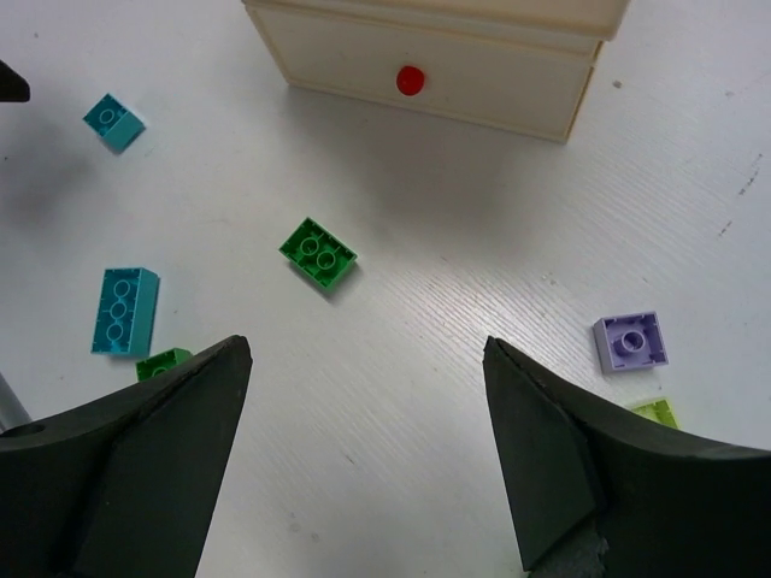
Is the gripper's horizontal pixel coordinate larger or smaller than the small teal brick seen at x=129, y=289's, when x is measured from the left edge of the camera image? larger
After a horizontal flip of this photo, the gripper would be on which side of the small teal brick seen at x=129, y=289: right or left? left
